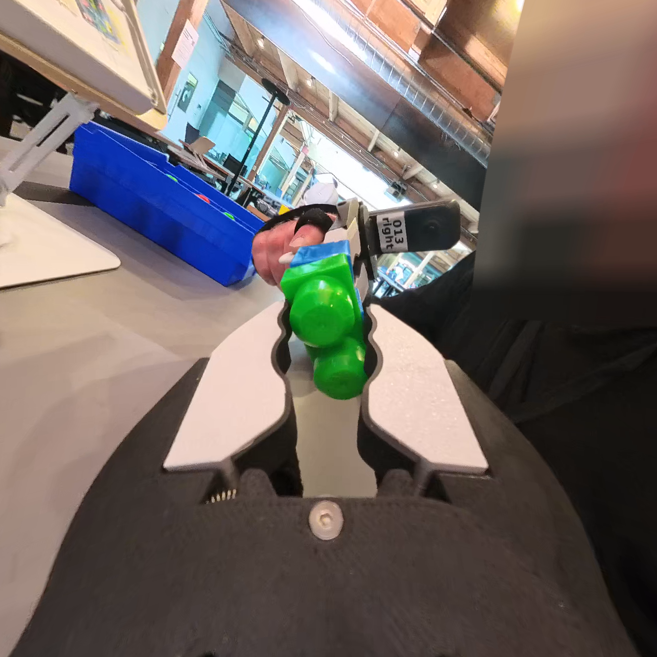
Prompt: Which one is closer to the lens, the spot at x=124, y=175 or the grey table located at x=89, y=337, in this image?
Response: grey table located at x=89, y=337

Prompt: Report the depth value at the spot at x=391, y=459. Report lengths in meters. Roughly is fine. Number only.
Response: 0.07

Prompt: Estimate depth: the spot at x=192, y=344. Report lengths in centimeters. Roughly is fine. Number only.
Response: 29

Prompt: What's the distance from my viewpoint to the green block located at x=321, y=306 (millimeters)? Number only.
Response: 110

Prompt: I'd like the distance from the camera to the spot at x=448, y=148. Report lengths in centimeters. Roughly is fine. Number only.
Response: 377

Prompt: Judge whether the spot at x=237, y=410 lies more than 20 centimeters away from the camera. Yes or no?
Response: No

